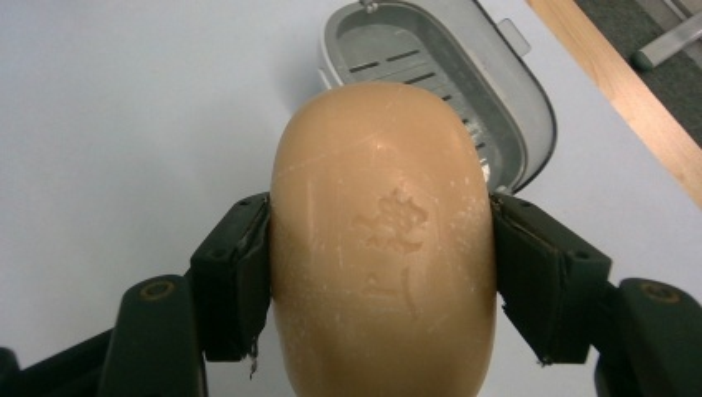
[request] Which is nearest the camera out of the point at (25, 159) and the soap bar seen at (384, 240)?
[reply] the soap bar seen at (384, 240)
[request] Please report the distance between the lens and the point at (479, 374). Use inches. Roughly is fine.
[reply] 3 inches
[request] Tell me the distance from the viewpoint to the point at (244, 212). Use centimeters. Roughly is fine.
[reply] 9 centimeters
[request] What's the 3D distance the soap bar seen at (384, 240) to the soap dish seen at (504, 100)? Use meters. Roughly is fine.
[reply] 0.16 meters
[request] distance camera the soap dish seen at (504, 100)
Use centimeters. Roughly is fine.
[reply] 19 centimeters
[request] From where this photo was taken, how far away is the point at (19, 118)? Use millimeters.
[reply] 194 millimeters
